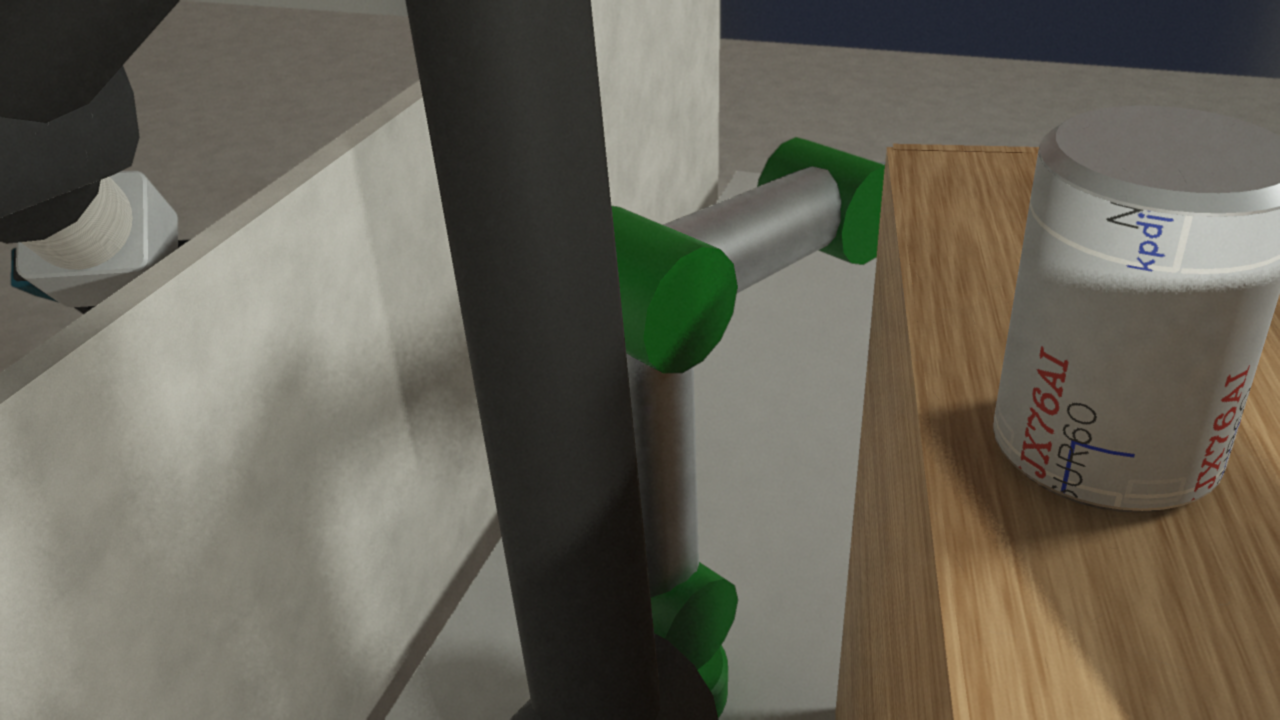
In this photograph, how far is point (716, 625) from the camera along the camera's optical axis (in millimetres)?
819

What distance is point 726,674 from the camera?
2.811 ft

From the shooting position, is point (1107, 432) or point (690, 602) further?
point (690, 602)

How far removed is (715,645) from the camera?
82.9 cm

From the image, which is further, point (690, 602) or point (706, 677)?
point (706, 677)

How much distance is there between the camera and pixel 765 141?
4.001 metres

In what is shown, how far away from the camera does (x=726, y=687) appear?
33.83 inches

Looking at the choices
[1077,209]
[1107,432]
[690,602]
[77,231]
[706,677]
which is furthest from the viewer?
[706,677]

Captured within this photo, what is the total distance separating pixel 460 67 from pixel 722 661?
54.2cm

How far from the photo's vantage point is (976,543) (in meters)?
0.357

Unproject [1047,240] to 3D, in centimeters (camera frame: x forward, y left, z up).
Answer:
(34.2, -12.0, 3.5)

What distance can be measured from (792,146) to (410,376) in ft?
1.127

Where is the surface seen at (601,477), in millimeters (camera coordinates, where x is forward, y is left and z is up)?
(572, 19, -58)

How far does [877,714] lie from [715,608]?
0.295 metres

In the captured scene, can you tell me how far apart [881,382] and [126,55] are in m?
0.377

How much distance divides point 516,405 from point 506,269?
72mm

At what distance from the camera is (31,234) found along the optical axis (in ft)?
1.808

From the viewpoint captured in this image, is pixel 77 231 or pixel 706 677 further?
pixel 706 677

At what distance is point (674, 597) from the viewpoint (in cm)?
78.3

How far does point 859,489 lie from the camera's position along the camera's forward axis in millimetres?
712

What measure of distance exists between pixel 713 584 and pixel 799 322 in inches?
23.49

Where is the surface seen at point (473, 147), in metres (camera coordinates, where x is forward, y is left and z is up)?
(0.481, 0.069, 0.088)

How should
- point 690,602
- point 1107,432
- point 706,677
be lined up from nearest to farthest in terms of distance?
point 1107,432 < point 690,602 < point 706,677
